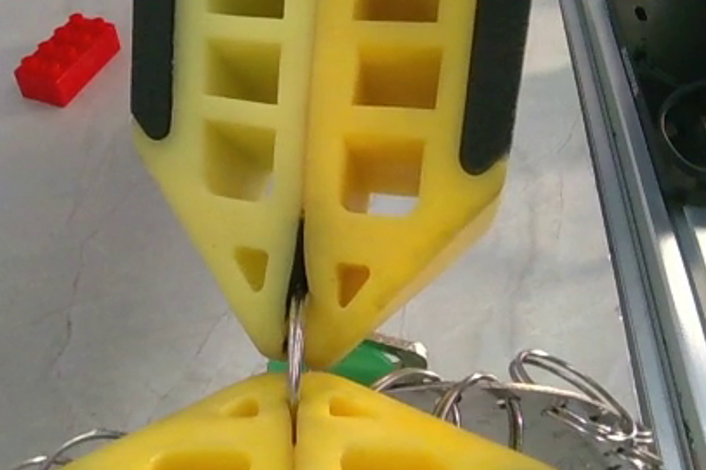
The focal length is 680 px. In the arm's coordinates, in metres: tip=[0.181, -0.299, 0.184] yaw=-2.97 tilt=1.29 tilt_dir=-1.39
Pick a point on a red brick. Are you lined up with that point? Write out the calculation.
Red brick: pixel (68, 59)
Spot straight below the gripper: below the image
Offset right in the image ≈ -0.138 m
Offset up in the image ≈ 0.294 m
Image right, in the arm's axes = (cos(yaw), sin(yaw)) = (cos(-2.97), sin(-2.97)) = (-0.985, -0.171)
Image up, in the arm's axes = (-sin(yaw), cos(yaw)) = (0.171, -0.985)
Move = offset right × image right + offset up × image up = -0.138 × (-0.985, -0.171) + 0.294 × (0.171, -0.985) = (0.186, -0.266) m
Target = tip + move = (0.181, -0.299) + (0.186, -0.266) = (0.367, -0.565) m
Distance to move = √(0.186² + (-0.266)²) = 0.325 m
Lined up (within 0.02 m)? 0.325 ≥ 0.02, so no
